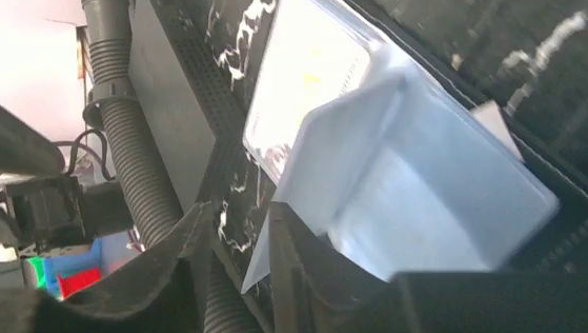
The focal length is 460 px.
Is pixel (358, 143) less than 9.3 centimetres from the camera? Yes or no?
no

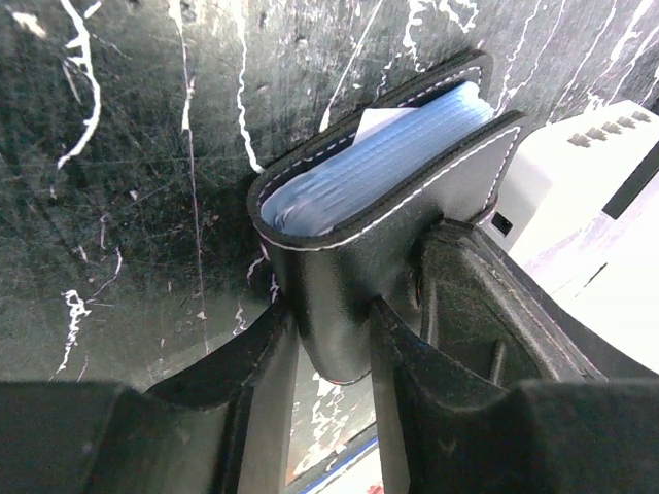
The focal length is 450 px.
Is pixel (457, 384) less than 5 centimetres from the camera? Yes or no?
no

